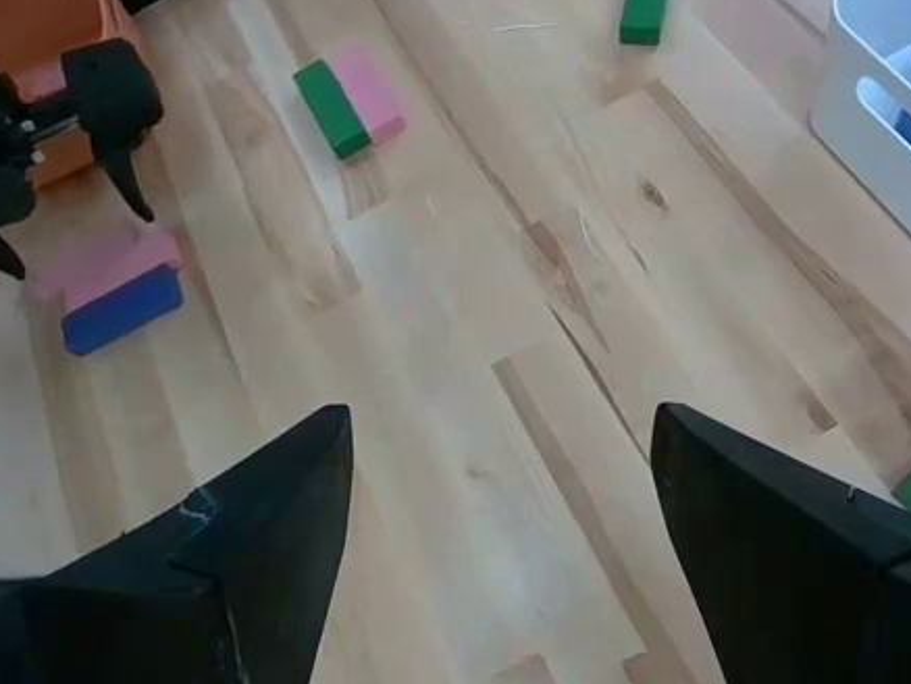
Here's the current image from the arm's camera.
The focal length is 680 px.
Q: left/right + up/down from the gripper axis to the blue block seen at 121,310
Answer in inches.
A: left by 8.5 and down by 3.3
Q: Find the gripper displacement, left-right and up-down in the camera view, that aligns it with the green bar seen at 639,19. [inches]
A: right by 4.0 and up by 3.4
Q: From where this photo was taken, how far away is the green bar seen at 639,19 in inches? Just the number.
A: 16.3
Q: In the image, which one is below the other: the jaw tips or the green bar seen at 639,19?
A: the jaw tips
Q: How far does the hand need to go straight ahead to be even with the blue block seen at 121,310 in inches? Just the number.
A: 11.7
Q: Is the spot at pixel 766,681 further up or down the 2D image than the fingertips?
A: down
